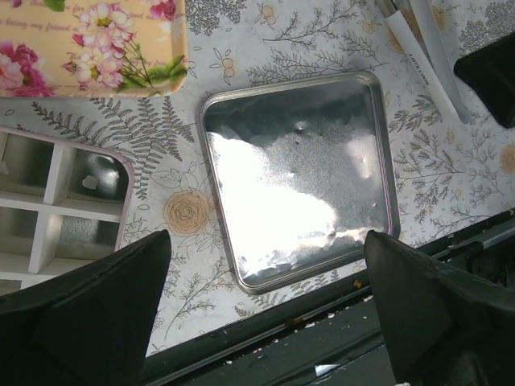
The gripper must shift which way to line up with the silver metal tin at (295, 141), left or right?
I'm going with right.
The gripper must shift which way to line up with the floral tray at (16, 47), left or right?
I'm going with left.
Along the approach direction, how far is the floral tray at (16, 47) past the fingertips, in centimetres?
About 15.7 cm.
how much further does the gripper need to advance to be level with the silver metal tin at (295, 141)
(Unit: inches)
6.8 in in the pointing direction.
